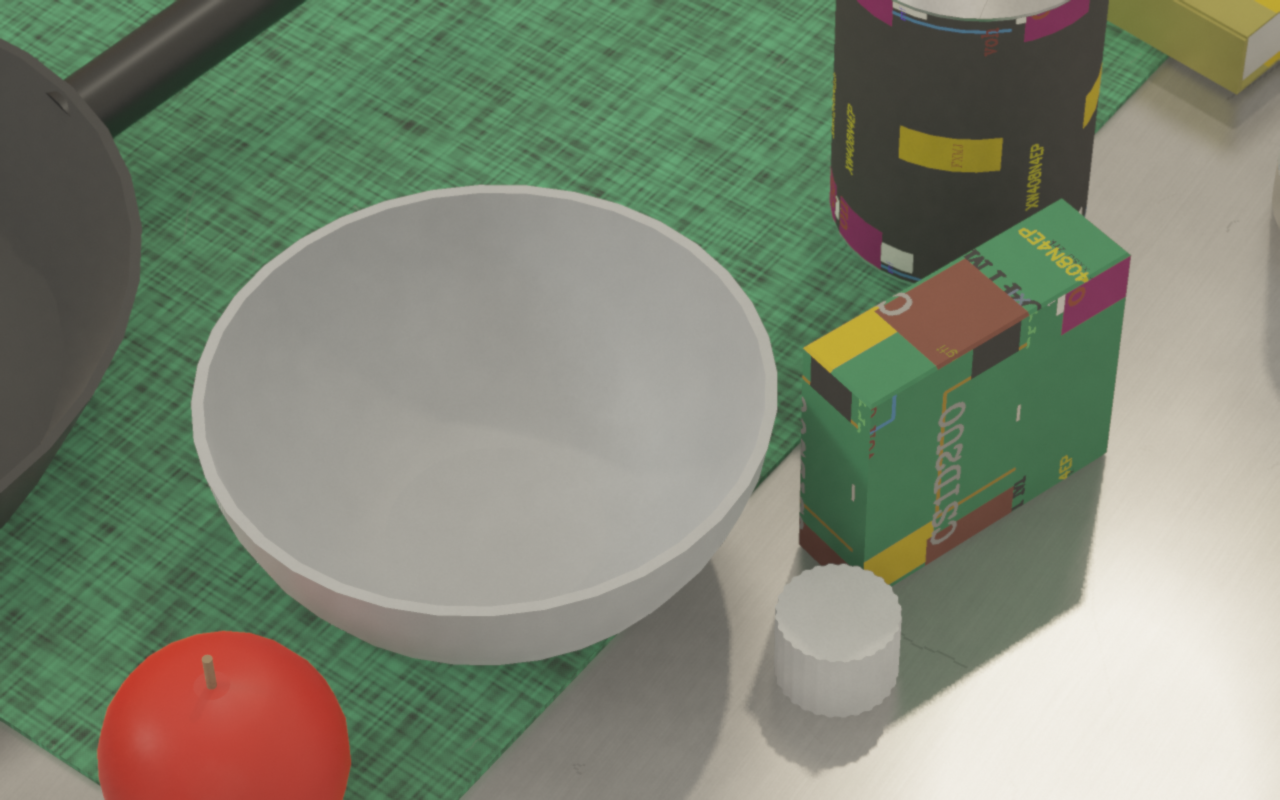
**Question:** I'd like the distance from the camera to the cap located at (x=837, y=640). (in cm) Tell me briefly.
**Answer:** 86.2 centimeters from the camera.

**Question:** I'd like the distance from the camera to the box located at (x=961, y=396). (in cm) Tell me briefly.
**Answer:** 86.5 centimeters from the camera.

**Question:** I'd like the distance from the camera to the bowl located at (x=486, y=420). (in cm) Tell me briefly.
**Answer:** 93.5 centimeters from the camera.

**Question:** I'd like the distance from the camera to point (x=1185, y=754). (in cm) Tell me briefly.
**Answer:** 86.4 centimeters from the camera.

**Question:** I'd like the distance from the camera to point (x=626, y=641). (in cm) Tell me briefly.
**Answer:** 89.2 centimeters from the camera.

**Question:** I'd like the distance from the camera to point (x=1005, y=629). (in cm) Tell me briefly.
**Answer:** 89.2 centimeters from the camera.

